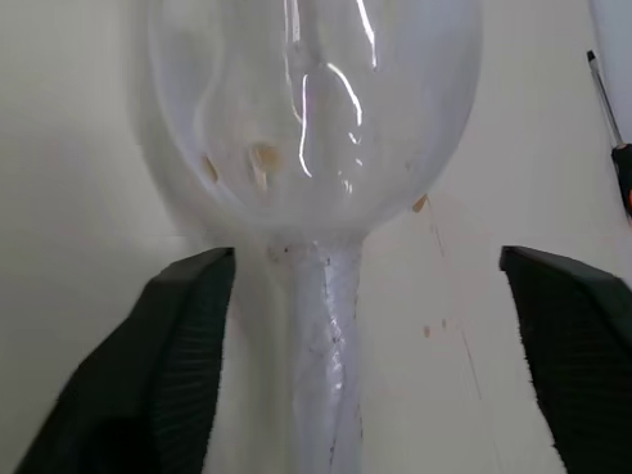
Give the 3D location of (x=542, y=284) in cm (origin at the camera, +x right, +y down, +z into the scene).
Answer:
(3.8, 0.8, 8.6)

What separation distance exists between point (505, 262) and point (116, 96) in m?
0.093

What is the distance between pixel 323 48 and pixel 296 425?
0.274ft

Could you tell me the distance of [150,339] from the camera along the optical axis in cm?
6.6

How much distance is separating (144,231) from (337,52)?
61 mm

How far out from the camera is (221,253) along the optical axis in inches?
3.57

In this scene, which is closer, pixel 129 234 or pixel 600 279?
pixel 600 279

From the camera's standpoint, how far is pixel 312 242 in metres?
0.103

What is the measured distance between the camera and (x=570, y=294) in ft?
0.252

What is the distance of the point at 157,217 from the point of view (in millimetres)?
117

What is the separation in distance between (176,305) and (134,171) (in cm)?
5.4

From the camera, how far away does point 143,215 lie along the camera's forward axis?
0.115m

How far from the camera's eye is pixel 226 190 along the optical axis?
0.112 m

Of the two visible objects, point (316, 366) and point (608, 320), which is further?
point (316, 366)

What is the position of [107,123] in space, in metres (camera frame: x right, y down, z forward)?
(-0.047, -0.025, 0.113)

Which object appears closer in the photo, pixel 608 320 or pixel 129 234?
pixel 608 320

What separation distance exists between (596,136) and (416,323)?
0.379 metres

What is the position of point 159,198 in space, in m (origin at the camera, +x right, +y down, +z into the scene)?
(-0.036, -0.009, 0.117)

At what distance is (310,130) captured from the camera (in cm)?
11.3

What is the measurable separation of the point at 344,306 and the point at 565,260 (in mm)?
43

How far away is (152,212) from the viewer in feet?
0.382
